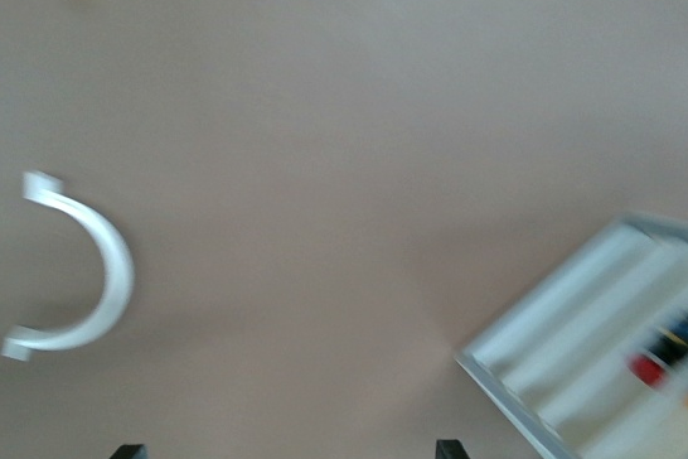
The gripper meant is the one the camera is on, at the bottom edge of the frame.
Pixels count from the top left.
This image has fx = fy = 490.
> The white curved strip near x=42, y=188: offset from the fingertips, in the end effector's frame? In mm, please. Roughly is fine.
left: 266 mm, then up: 113 mm, then forward: 320 mm
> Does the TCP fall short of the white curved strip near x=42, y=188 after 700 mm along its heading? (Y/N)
N
